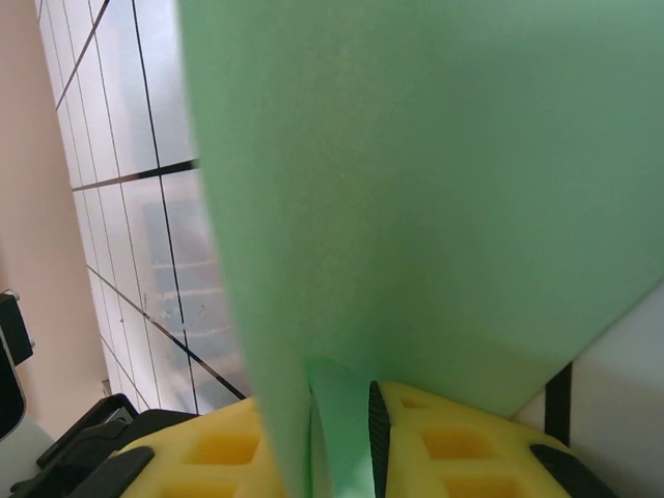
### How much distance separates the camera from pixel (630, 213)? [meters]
Around 0.053 meters.

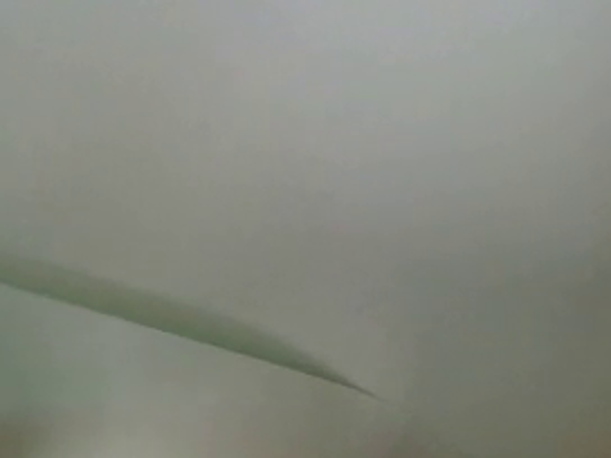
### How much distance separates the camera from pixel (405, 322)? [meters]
Around 0.087 meters.

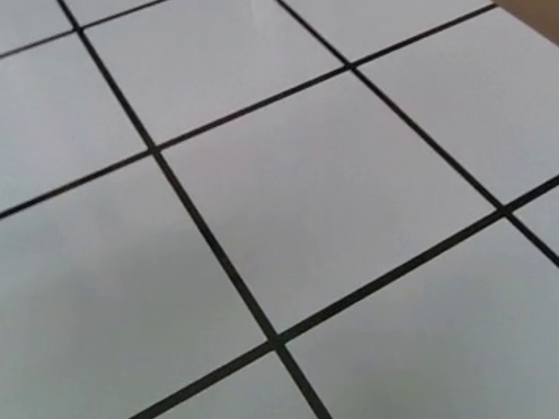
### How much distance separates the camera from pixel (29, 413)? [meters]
Around 0.195 meters.

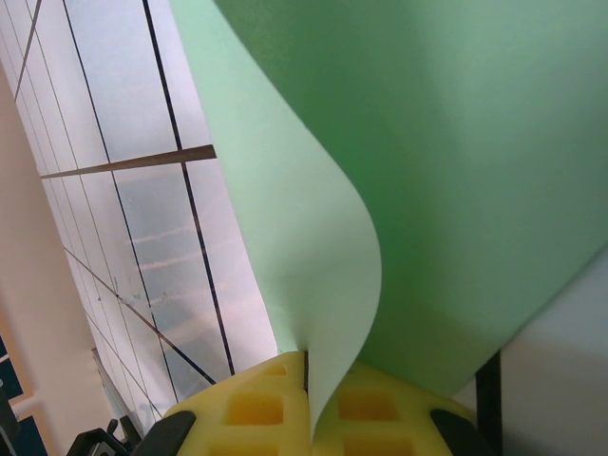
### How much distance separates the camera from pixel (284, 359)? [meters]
Around 0.083 meters.

